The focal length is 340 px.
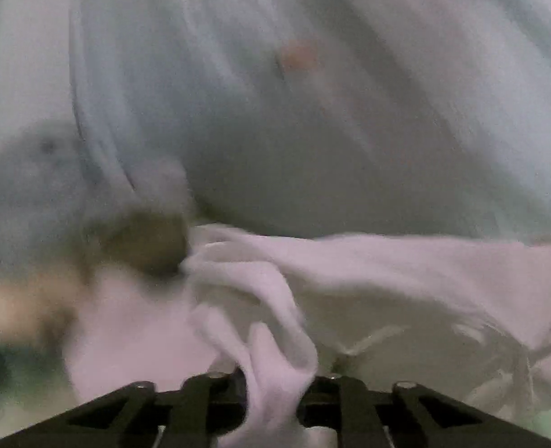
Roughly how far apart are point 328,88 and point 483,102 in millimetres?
198

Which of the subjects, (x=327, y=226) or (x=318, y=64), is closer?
(x=318, y=64)

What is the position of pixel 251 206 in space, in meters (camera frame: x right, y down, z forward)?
(-0.038, -0.029, 0.547)

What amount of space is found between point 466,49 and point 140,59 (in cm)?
48.6

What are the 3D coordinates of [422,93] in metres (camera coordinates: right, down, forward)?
(0.175, -0.165, 0.361)

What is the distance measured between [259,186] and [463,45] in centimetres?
36.1

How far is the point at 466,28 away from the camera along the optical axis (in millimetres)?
308

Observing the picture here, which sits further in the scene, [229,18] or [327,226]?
[327,226]

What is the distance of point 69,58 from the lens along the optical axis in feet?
1.763

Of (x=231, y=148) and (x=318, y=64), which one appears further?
(x=231, y=148)

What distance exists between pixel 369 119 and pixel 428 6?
0.173 meters

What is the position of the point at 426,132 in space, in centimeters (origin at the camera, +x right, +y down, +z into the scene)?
(18.8, -12.1, 38.6)

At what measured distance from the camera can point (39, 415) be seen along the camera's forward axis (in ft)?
0.710

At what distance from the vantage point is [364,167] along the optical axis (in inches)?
17.54

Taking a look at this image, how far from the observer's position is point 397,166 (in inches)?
16.78

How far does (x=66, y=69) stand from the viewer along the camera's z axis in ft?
1.754

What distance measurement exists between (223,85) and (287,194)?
191 mm

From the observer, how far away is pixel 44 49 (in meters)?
0.469

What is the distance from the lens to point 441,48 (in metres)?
0.327

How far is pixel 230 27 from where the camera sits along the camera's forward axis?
0.410 meters

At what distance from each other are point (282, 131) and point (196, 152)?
6.03 inches
